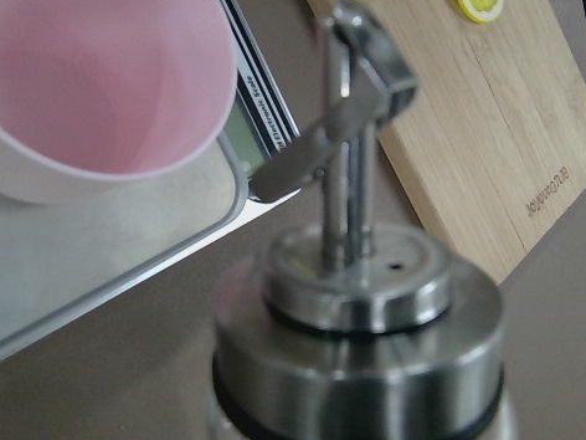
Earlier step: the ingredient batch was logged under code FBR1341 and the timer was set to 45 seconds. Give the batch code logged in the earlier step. FBR1341
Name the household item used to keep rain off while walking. An umbrella
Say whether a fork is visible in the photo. No, there isn't one.
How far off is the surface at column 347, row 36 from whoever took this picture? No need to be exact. Around 143 mm
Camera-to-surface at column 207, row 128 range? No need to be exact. Around 164 mm
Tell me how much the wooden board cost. The photo can't show what the board cost.
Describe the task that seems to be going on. Weighing or pouring ingredients in a kitchen
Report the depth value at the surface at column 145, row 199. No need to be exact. Around 236 mm
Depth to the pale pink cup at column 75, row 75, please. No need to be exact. Around 215 mm
